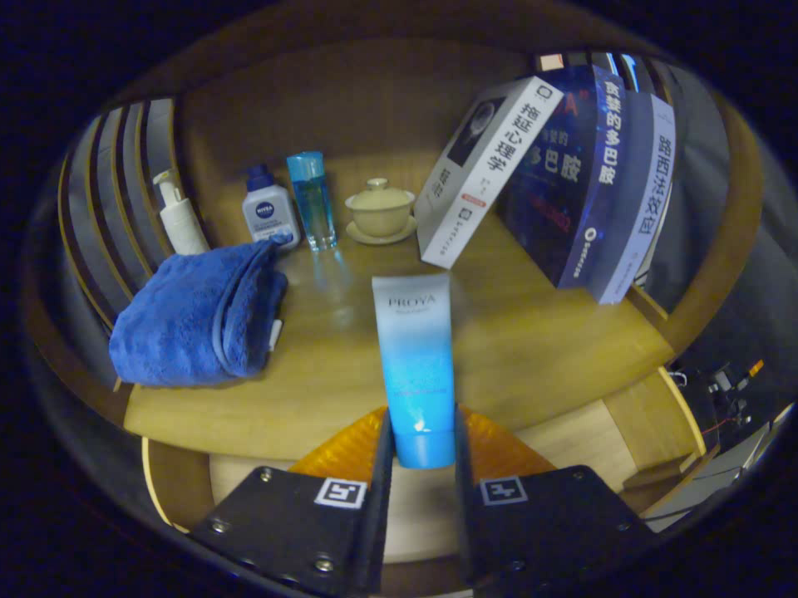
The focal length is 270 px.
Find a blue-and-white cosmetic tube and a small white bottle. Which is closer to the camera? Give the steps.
Blue-and-white cosmetic tube: at (410, 296), depth ≈ 12.3 cm
Small white bottle: at (266, 204), depth ≈ 26.2 cm
Comparison: 12.3 < 26.2
Answer: blue-and-white cosmetic tube
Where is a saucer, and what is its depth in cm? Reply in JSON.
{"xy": [355, 233], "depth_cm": 30.9}
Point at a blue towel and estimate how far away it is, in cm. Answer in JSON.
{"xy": [196, 354], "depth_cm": 13.7}
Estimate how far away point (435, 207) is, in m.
0.273
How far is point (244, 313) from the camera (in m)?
0.164
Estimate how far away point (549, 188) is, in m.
0.229
